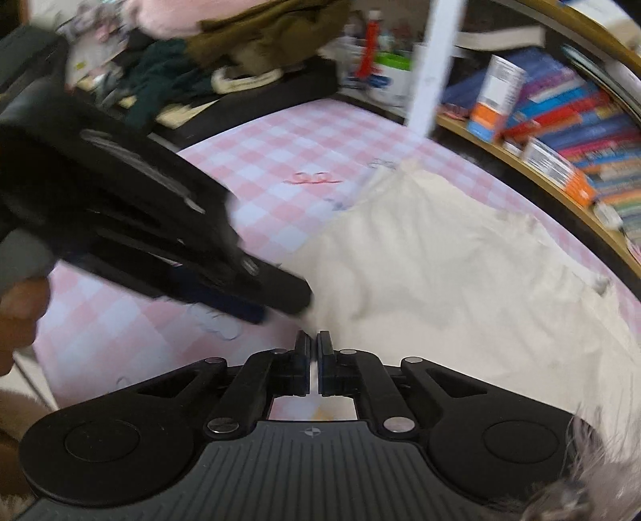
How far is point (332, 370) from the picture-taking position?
96 mm

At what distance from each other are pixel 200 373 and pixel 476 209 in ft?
1.171

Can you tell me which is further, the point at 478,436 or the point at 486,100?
the point at 486,100

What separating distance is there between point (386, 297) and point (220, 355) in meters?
0.132

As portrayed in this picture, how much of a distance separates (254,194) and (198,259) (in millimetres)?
205

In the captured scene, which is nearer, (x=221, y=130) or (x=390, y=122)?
(x=221, y=130)

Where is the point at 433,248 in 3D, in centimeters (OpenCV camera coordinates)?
(12.0, -1.9, 27.1)

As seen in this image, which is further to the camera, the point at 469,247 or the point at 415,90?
the point at 415,90

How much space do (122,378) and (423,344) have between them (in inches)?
8.54

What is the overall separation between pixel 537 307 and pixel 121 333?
1.234 feet

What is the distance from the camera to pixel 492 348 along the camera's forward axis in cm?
20.6

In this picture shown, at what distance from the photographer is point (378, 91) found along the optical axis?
0.490m

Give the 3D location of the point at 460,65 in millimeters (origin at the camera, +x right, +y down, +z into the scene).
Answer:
(272, -365, 397)

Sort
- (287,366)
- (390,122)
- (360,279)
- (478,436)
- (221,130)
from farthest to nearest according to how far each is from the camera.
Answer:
1. (390,122)
2. (221,130)
3. (360,279)
4. (287,366)
5. (478,436)

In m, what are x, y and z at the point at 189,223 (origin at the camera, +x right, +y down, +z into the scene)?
(-0.038, -0.014, 0.089)

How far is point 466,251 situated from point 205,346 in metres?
0.255

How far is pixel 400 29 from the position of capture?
19.13 inches

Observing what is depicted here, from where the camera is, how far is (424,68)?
0.362 metres

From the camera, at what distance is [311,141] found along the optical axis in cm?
37.7

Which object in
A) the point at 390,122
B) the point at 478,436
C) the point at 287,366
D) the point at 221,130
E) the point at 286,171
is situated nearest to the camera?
the point at 478,436

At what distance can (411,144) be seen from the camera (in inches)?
16.10

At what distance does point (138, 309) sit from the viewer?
7.94 inches

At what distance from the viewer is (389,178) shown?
33.8 cm
